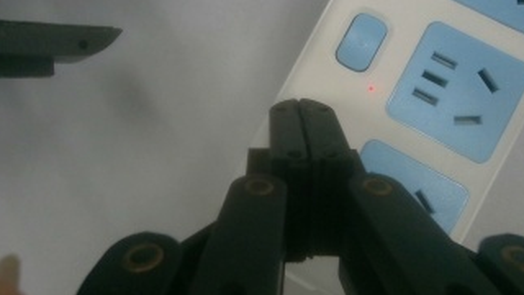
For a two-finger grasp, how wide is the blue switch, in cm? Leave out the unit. 1.1
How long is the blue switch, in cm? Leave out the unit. 1.8
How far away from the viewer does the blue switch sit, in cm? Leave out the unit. 11.4
